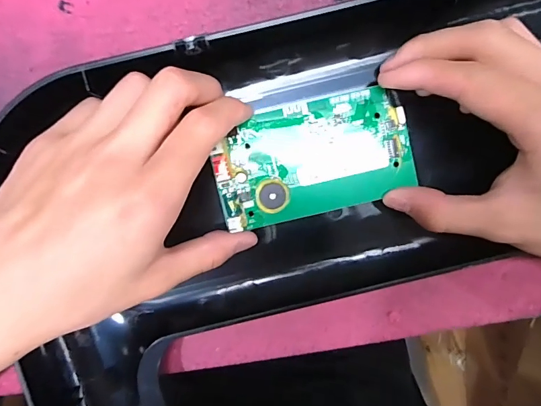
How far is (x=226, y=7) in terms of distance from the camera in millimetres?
223

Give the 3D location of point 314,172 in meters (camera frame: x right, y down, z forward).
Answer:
(0.024, -0.017, 0.219)

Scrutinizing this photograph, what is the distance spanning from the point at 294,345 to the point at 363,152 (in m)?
0.123

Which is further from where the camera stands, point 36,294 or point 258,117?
point 258,117

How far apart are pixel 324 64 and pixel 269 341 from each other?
164mm

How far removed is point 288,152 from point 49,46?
0.144 metres

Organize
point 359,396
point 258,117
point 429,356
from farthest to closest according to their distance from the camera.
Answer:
1. point 429,356
2. point 359,396
3. point 258,117

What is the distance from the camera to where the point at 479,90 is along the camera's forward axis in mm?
177

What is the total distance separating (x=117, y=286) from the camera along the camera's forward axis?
0.173 m

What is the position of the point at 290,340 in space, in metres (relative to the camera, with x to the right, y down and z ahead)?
(0.012, 0.085, 0.241)

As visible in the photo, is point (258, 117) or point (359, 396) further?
point (359, 396)

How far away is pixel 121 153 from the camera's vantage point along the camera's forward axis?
0.165 meters

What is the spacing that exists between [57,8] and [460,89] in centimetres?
21.1

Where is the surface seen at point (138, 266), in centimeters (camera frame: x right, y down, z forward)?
(-5.8, 2.8, 17.4)

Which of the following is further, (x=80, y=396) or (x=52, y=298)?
(x=80, y=396)

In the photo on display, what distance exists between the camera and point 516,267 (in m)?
0.240

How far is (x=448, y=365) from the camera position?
32.95 inches

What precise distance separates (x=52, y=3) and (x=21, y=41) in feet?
0.089

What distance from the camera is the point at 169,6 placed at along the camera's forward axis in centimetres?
22.1

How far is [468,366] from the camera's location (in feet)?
2.657

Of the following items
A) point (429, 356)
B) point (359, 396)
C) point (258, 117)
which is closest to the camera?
point (258, 117)

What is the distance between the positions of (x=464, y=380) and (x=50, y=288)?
0.887 meters

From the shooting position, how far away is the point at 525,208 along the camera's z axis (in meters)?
0.182
